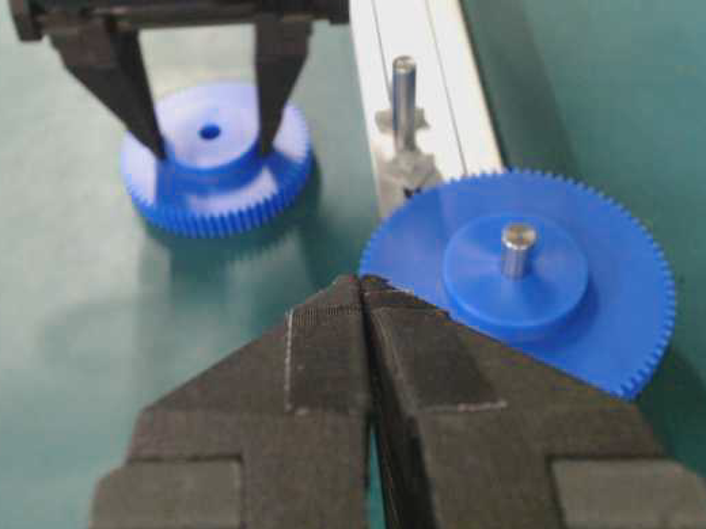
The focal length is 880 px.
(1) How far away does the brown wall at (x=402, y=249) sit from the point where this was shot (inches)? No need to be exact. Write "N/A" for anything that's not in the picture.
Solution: N/A
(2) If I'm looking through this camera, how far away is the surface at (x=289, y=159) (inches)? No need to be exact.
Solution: 18 in
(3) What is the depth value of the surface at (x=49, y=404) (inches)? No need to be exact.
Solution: 15 in
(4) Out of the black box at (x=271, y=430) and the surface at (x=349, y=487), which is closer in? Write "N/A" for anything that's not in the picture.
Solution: N/A
